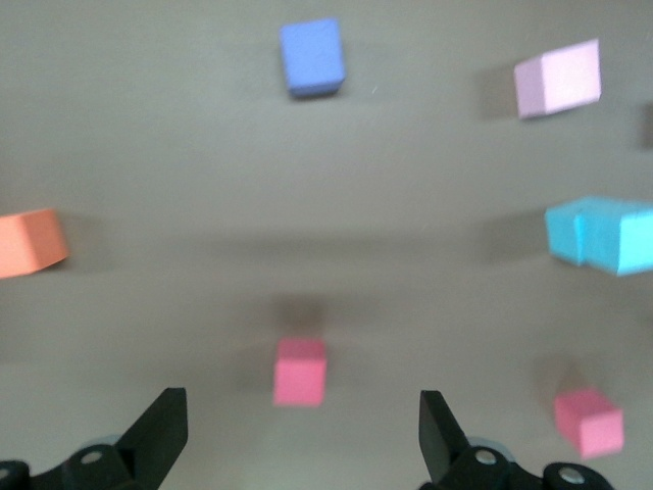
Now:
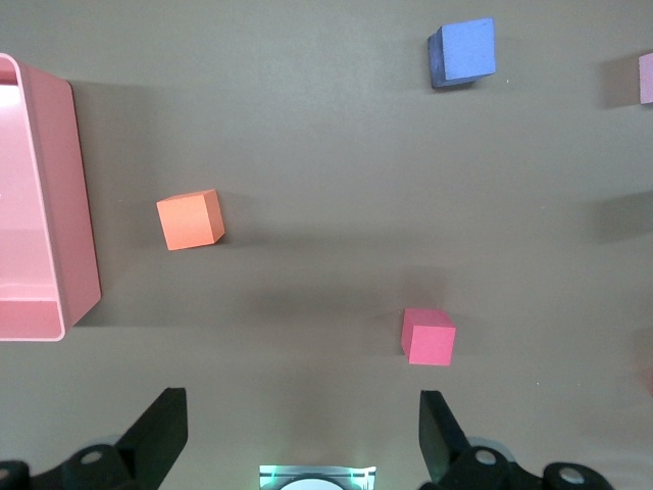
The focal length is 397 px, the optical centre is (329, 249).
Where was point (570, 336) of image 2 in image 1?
[465, 366]
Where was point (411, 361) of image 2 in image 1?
[279, 399]
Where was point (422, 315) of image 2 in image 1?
[293, 348]
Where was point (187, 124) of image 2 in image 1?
[12, 134]
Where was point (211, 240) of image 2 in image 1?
[36, 267]
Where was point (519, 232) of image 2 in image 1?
[400, 254]
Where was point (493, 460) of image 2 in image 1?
on the gripper
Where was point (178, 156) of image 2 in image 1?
[4, 171]
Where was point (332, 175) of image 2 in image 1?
[184, 192]
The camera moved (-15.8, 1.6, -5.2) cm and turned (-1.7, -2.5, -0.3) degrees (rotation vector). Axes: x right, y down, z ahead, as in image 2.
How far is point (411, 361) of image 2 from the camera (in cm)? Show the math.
Match in image 1: (279, 399)
Lens distortion: small
With the camera's turn undone = (279, 399) rotated by (1.7, 2.5, 0.3) degrees = (296, 385)
Parallax in x = 296 - 411 = -115 px
Pixels from centre = 296 - 329 = -33 px
Depth = (focal length * move right - pixels from centre * move ahead) / parallax = (397 * (-15.8) - (-33) * (-5.2)) / (-115) = (-6272.6 - 171.6) / (-115) = -6444.2 / (-115) = 56.0 cm
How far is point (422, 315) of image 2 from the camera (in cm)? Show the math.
Match in image 1: (293, 348)
Lens distortion: small
With the camera's turn undone = (293, 348) rotated by (1.7, 2.5, 0.3) degrees = (310, 335)
Parallax in x = 310 - 422 = -112 px
Pixels from centre = 310 - 329 = -19 px
Depth = (focal length * move right - pixels from centre * move ahead) / parallax = (397 * (-15.8) - (-19) * (-5.2)) / (-112) = (-6272.6 - 98.8) / (-112) = -6371.4 / (-112) = 56.9 cm
